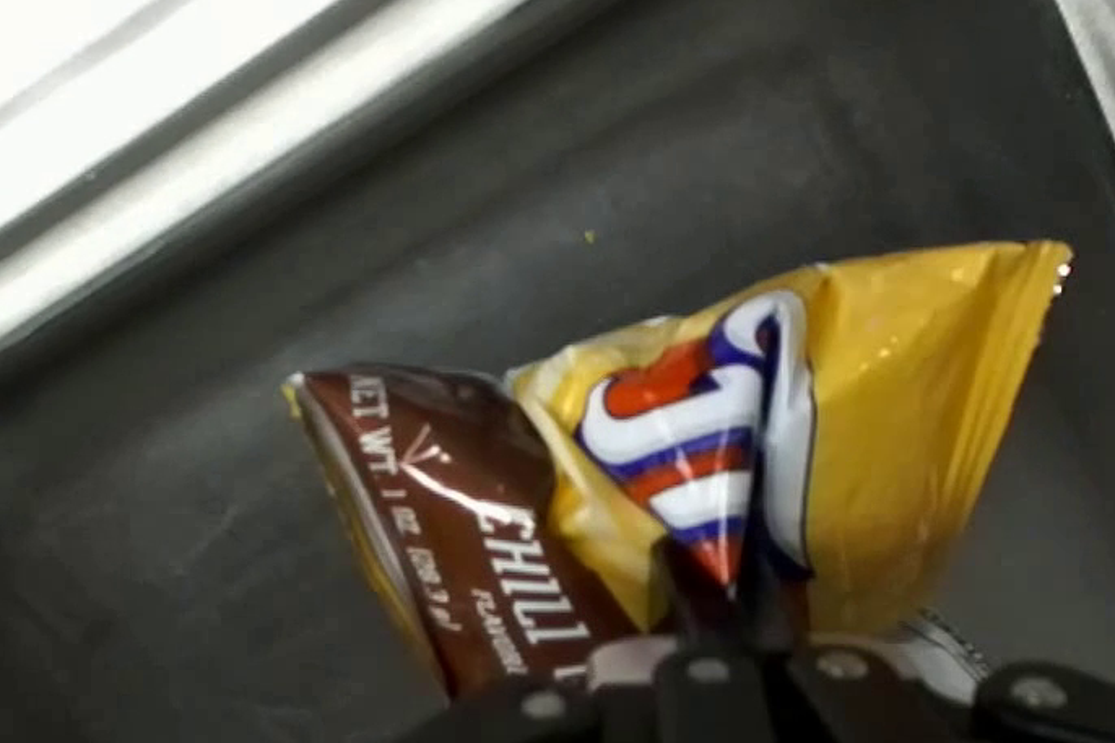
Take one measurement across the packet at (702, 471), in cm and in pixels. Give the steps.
Physical size: about 8.9 cm
Edges: (348, 520), (1002, 431)
Apparent size = sqrt((1002 - 348)^2 + (520 - 431)^2) = 660 px
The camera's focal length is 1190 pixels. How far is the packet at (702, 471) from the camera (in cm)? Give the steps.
Depth = focal length * physical size / apparent size = 1190 * 8.9 / 660 = 16.0 cm
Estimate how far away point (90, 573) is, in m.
0.430
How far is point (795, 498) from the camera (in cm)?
14.9
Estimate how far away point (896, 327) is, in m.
0.144
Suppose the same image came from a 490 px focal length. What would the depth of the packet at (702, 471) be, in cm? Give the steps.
Depth = focal length * physical size / apparent size = 490 * 8.9 / 660 = 6.6 cm
